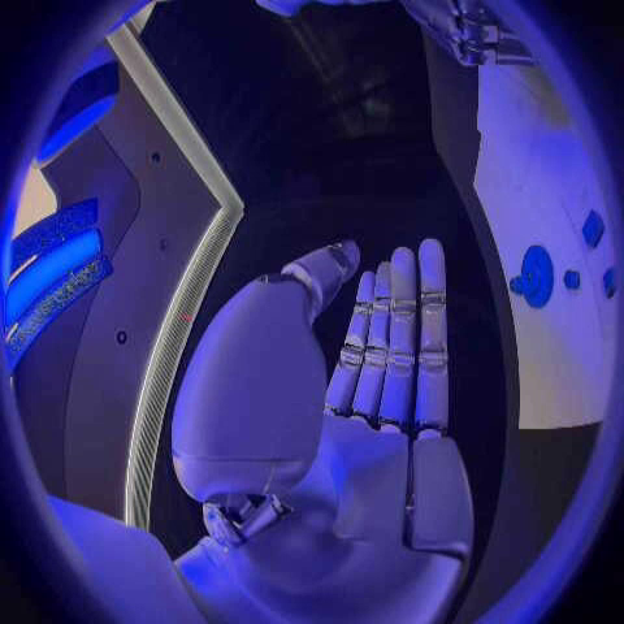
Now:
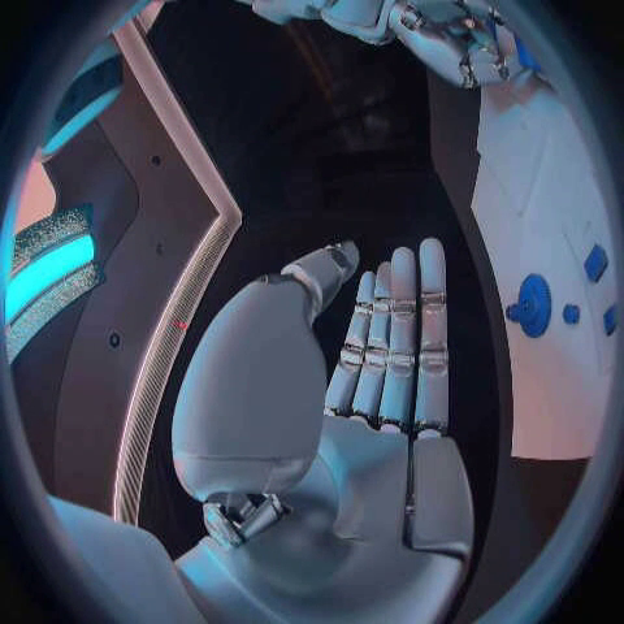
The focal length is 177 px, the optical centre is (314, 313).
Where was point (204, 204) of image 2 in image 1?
[206, 198]
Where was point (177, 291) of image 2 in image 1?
[182, 286]
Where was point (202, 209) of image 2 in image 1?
[203, 203]
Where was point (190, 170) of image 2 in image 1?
[190, 166]
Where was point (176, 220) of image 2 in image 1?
[178, 215]
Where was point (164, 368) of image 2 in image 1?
[171, 362]
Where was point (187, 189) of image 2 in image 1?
[188, 184]
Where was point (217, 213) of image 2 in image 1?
[219, 206]
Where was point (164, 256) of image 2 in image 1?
[167, 252]
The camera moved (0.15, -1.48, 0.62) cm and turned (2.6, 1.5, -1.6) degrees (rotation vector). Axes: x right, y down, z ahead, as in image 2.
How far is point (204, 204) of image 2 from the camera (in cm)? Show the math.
Same point in image 1: (206, 198)
Lens distortion: too large to triangulate
Depth by eye: about 134.7 cm
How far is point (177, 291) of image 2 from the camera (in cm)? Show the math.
Same point in image 1: (182, 286)
Lens distortion: too large to triangulate
Depth by eye: about 114.9 cm
